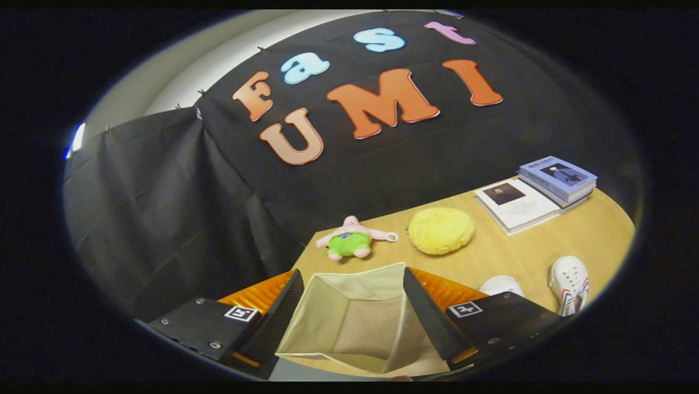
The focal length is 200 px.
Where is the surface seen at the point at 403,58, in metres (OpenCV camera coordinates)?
(0.204, -0.616, 0.563)

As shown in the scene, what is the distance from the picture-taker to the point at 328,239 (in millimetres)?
600

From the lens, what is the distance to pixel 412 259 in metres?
0.47

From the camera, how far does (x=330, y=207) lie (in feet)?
3.14

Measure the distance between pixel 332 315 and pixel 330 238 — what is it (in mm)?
293

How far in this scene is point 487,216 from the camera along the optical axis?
0.46m

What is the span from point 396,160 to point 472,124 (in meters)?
0.36

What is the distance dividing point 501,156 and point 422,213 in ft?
1.77

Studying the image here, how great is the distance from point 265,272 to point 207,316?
3.539 ft

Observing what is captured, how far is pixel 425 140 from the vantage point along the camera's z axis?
706 millimetres

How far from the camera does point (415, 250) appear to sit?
19.55 inches

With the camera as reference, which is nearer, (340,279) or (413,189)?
(340,279)

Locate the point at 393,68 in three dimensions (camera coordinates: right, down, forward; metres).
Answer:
(0.166, -0.566, 0.596)

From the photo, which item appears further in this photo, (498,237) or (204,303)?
(498,237)

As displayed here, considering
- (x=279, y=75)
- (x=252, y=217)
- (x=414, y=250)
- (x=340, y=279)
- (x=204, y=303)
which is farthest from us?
(x=252, y=217)

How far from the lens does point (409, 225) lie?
19.55 inches

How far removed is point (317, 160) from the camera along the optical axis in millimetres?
853
